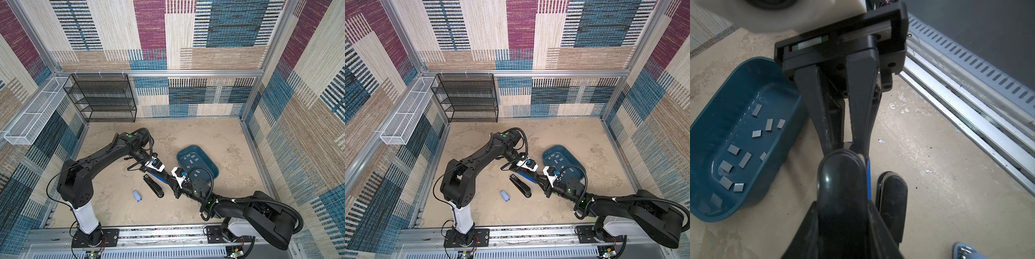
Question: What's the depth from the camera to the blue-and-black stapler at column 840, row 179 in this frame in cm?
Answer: 7.6

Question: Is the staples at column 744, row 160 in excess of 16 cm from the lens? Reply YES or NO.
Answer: YES

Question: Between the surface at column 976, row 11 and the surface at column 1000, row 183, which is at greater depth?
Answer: surface at column 976, row 11

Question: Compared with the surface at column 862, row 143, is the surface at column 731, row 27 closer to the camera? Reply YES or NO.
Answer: NO

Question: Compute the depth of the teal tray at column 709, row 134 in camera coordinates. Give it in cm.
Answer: 23.2

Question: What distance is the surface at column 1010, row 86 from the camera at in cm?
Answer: 28.3

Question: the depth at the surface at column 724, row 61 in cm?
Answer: 34.3

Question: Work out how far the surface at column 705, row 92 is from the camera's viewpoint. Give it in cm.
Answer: 31.3

